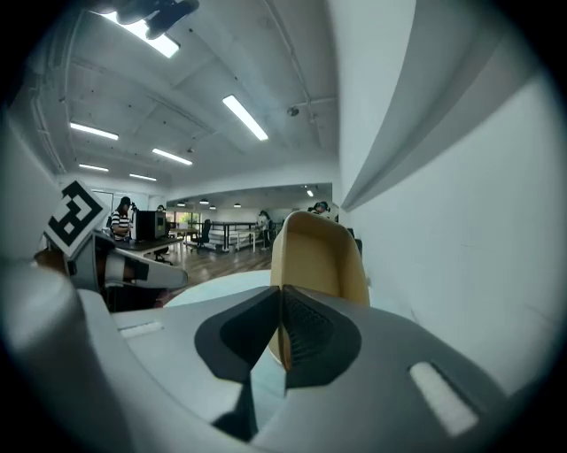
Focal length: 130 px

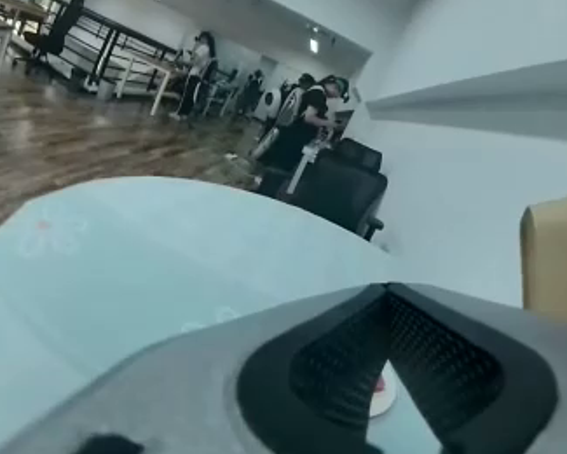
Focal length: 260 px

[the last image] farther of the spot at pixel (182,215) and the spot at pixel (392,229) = the spot at pixel (392,229)
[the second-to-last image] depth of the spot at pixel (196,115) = 2.2 m
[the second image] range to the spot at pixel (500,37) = 0.6 m
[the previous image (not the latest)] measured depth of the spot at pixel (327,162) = 3.3 m
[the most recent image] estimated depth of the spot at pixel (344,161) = 1.7 m
